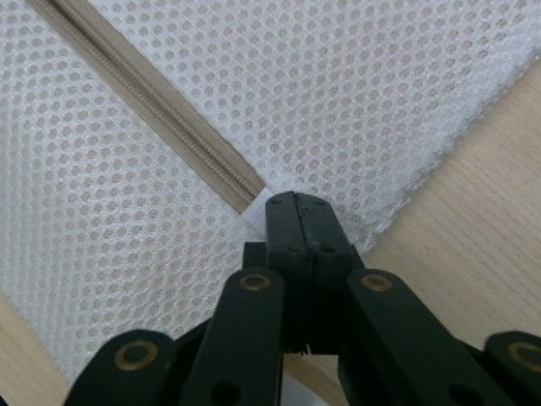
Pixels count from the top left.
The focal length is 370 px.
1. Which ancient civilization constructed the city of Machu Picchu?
The Inca civilization
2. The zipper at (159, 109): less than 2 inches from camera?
No
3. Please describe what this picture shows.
The picture shows a black gripper positioned over a white mesh fabric item with a beige zipper, which lies on a light wood-grain surface.
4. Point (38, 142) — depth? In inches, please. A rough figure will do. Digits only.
5
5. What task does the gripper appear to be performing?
The gripper appears to be grasping or pulling at the end of the zipper on a white mesh item.
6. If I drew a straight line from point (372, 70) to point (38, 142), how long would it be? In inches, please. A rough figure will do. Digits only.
4
